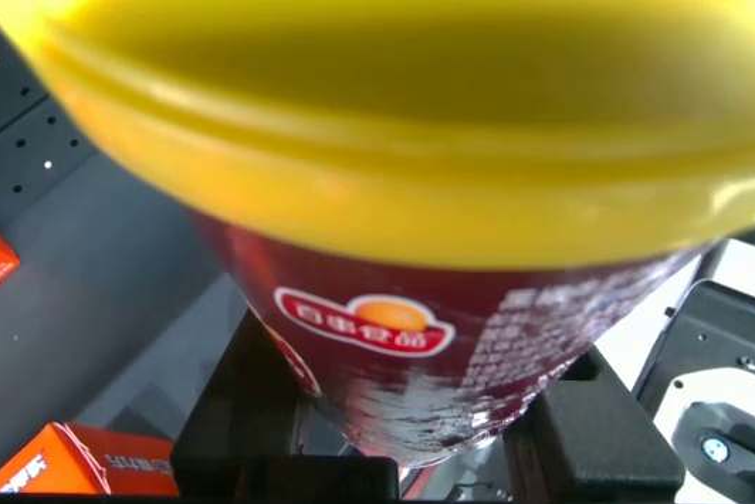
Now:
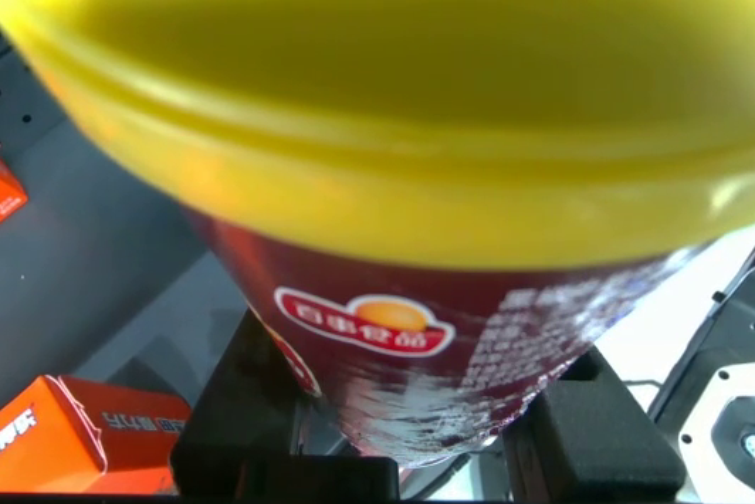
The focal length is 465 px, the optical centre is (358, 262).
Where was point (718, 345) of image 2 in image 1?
[672, 357]
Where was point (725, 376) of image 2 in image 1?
[680, 385]
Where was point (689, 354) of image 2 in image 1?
[647, 367]
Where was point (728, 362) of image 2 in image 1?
[682, 372]
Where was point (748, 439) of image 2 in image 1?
[706, 443]
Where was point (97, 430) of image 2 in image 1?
[102, 470]
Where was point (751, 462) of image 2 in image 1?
[710, 464]
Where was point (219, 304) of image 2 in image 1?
[206, 356]
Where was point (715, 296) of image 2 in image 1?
[667, 311]
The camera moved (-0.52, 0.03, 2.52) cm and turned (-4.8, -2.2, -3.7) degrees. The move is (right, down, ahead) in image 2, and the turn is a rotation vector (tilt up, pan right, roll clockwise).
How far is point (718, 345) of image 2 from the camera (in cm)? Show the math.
Match in image 1: (672, 357)
Lens distortion: small
With the camera's turn undone = (672, 357) rotated by (4.8, 2.2, 3.7) degrees = (688, 340)
Shift in x = 688 - 718 = -30 px
Pixels from centre = 688 - 358 = 330 px
Depth = (focal length × move right - pixels from centre × move ahead) / shift = (465 × (-0.52) - 330 × 2.52) / (-30) = (-241.8 - 831.6) / (-30) = -1073.4 / (-30) = 35.8 cm
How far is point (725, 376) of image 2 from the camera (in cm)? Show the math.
Match in image 1: (680, 385)
Lens distortion: small
With the camera's turn undone = (680, 385) rotated by (4.8, 2.2, 3.7) degrees = (693, 368)
Shift in x = 693 - 725 = -32 px
Pixels from centre = 693 - 358 = 335 px
Depth = (focal length × move right - pixels from centre × move ahead) / shift = (465 × (-0.52) - 335 × 2.52) / (-32) = (-241.8 - 844.2) / (-32) = -1086 / (-32) = 33.9 cm
